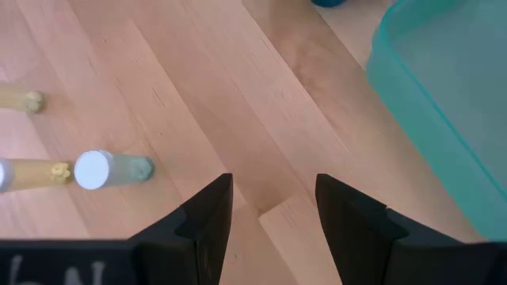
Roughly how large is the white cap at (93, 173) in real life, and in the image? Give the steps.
Real size ~ 2.5 cm
Edge pixels: (93, 150), (93, 189)
Size in pixels = 189 - 150 = 39 px
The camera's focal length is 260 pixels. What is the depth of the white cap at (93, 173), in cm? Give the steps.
Depth = focal length * real size / size in pixels = 260 * 2.5 / 39 = 16.7 cm
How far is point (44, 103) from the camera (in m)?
0.245
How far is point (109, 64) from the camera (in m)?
0.237
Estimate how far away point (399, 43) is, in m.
0.199
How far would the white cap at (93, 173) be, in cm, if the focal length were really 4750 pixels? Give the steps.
Depth = focal length * real size / size in pixels = 4750 * 2.5 / 39 = 304.5 cm
